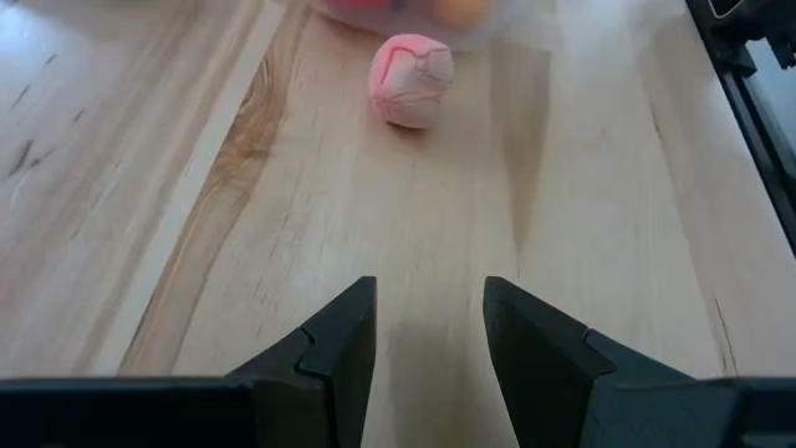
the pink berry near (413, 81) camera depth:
13.4 centimeters
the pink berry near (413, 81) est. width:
2.7 centimeters
